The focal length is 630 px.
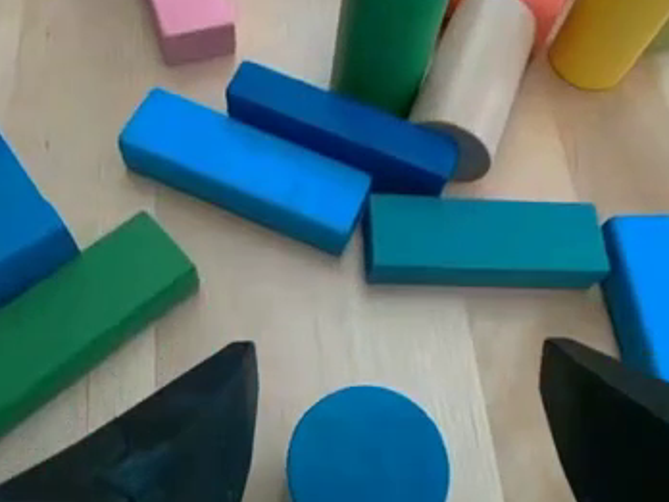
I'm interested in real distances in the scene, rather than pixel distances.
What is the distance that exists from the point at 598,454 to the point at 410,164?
11.3 centimetres

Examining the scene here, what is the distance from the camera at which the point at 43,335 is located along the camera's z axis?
0.516 ft

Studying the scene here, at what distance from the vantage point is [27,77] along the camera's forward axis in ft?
0.686

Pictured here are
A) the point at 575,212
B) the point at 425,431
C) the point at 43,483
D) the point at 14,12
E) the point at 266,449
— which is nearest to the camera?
the point at 43,483

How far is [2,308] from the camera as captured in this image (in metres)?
0.158

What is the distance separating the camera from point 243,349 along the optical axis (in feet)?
0.331

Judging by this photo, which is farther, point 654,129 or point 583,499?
point 654,129

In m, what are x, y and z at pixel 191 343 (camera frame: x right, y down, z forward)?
(-0.041, 0.026, 0.177)

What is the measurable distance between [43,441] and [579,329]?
6.19 inches

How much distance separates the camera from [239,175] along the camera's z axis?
0.606ft

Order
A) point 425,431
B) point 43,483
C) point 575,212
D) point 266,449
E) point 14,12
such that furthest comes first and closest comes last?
point 14,12
point 575,212
point 266,449
point 425,431
point 43,483

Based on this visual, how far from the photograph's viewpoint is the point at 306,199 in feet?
0.603

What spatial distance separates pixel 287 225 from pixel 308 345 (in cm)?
3.6

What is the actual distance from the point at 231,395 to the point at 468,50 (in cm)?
14.8

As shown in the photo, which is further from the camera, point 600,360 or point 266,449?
point 266,449

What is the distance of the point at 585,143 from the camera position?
0.225 m

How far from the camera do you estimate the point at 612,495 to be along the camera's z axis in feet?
0.272

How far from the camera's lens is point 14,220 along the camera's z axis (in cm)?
15.6

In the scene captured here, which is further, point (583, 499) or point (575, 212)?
point (575, 212)

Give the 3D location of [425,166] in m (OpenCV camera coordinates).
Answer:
(0.027, -0.025, 0.184)

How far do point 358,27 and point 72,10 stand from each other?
0.112 meters

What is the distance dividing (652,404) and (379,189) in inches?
5.04

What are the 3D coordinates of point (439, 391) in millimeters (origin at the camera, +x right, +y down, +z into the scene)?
(30, 40, 179)
